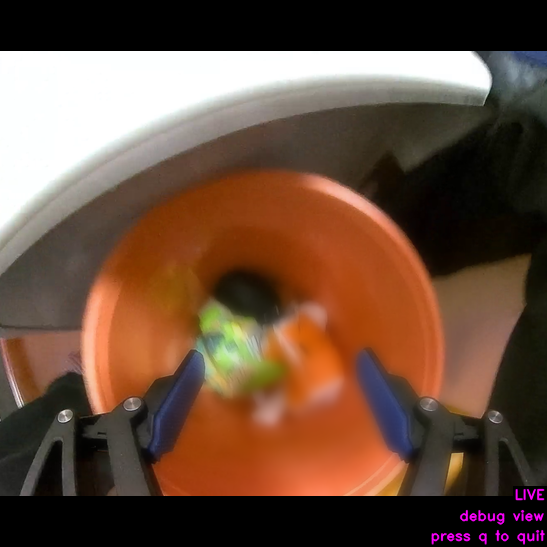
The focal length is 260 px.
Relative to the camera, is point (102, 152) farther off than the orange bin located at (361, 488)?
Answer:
No
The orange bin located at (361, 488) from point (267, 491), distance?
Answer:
7.6 cm
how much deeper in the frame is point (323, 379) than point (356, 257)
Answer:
5.7 cm
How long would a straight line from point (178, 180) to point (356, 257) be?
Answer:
14.6 cm
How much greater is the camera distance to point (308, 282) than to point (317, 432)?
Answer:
6.7 cm
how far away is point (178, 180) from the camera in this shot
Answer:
12.5 cm
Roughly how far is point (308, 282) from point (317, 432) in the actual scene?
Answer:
17.1 cm
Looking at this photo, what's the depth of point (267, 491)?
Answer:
14.7 cm
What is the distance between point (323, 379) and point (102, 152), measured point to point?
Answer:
27.3 cm
